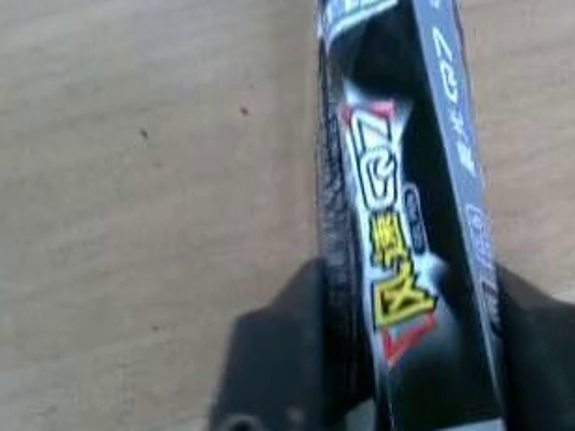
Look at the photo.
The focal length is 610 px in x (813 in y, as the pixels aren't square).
1. What is the direct line distance between the point at (127, 56) and the point at (73, 230) in cm?
4.2cm
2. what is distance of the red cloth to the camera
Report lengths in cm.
I don't see a red cloth.
3. If I'm looking through this camera, how far away is the point at (312, 355) in cm?
10.3cm
4. Is a wrapper visible? Yes or no?
yes
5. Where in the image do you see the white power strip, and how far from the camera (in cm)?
I can't answer that: there isn't a white power strip in the photo.
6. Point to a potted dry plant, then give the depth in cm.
The camera can't see the potted dry plant from here.
